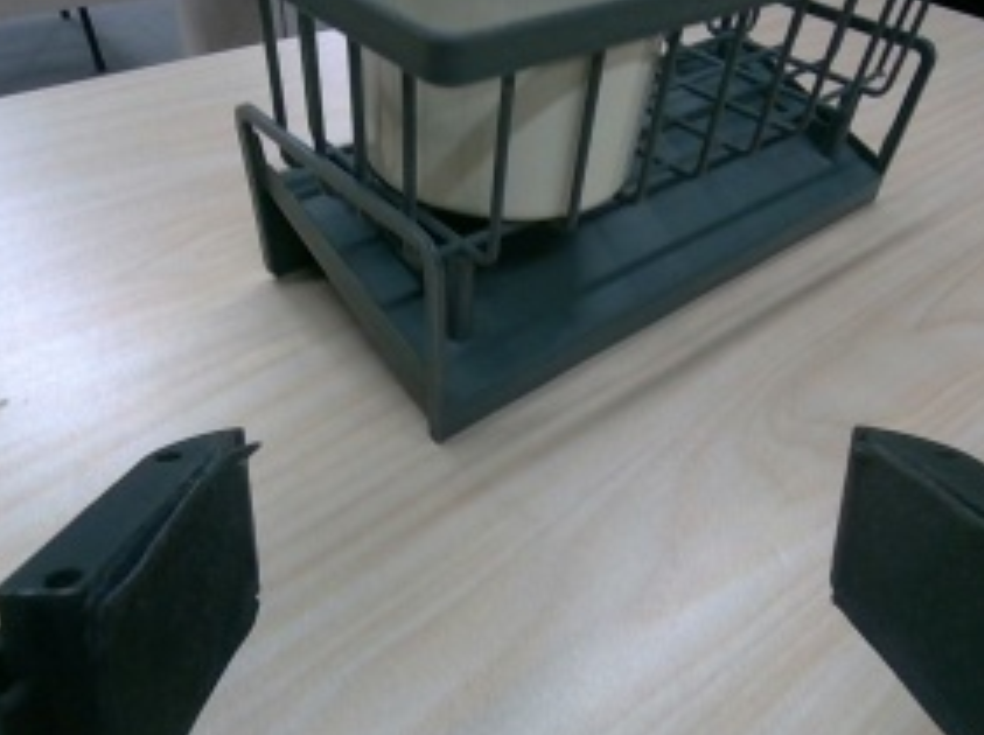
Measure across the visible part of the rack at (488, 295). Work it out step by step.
Actual size ~ 21.8 cm
Opposite edges: (257, 217), (838, 217)
Size in the image = 838 - 257 = 581 px
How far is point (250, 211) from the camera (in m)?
0.286
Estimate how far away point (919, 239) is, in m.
0.299
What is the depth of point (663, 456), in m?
0.208
